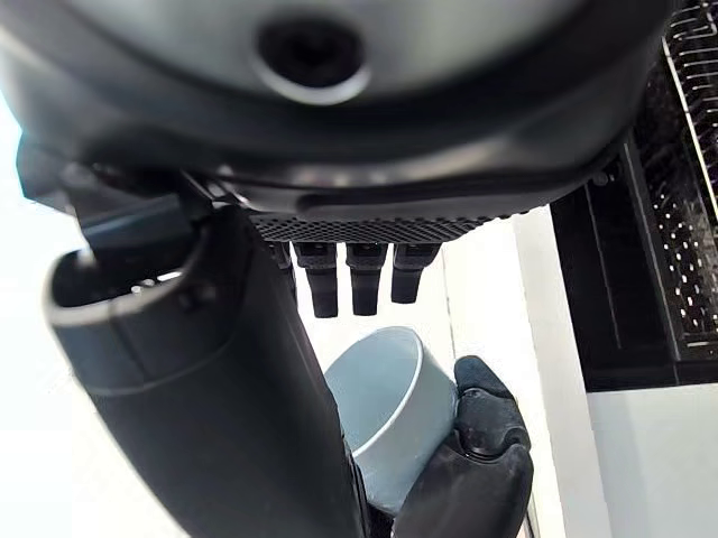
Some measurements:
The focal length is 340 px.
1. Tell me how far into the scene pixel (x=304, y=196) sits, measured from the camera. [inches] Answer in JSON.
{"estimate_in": 2.4}
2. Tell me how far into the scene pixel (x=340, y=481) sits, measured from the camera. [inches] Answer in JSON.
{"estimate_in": 3.3}
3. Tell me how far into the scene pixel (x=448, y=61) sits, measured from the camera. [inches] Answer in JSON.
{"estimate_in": 1.6}
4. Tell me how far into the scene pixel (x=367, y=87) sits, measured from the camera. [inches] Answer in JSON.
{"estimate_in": 1.7}
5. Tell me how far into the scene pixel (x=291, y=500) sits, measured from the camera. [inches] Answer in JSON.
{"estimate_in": 2.8}
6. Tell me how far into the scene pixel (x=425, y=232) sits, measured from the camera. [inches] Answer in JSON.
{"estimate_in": 4.2}
